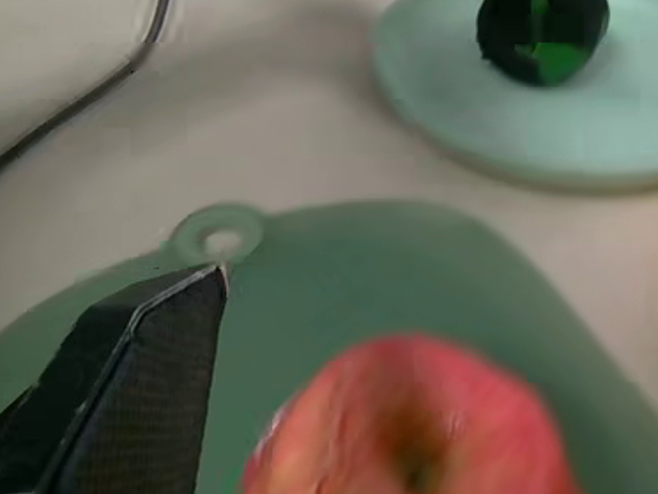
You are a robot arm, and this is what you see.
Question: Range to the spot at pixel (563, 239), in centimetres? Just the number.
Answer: 26.8

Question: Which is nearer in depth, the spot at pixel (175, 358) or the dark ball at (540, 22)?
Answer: spot at pixel (175, 358)

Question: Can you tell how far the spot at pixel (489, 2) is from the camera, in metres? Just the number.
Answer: 0.323

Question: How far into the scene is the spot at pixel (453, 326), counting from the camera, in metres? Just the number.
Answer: 0.242

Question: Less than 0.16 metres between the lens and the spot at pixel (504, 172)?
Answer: no

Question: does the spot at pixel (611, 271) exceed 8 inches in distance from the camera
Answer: yes

